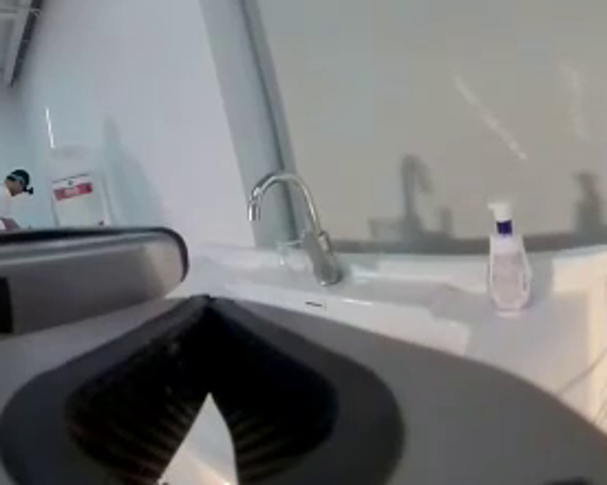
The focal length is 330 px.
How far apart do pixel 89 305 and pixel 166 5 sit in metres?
1.081

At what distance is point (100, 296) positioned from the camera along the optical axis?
9.9cm

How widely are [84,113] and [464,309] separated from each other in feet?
6.168

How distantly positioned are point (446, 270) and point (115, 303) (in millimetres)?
589

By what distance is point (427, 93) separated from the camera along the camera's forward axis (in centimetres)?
65.0

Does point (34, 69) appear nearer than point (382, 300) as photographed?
No

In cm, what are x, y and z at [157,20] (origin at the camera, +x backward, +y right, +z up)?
(-84.5, -46.0, 70.8)

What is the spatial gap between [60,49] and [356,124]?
6.645 ft

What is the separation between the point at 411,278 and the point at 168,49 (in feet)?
3.046

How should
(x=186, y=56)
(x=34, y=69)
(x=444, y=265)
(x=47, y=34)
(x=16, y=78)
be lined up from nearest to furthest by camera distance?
(x=444, y=265) < (x=186, y=56) < (x=47, y=34) < (x=34, y=69) < (x=16, y=78)

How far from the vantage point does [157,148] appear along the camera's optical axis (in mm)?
1086

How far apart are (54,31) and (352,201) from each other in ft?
7.460

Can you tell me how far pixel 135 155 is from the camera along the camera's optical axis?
1.210m

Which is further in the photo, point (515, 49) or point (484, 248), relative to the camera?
point (484, 248)

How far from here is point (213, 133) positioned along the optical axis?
872 mm

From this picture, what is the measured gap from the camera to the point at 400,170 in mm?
753

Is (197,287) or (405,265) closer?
(405,265)

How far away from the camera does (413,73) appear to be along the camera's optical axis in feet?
2.119

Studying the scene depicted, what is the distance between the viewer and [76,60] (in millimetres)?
1367

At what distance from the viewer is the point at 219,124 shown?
0.846 metres

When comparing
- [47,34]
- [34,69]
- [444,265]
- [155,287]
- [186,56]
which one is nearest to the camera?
[155,287]

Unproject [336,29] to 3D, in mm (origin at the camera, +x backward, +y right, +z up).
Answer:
(-695, 100, 495)

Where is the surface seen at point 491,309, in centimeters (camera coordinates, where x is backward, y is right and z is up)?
(-51.2, 28.3, -11.1)
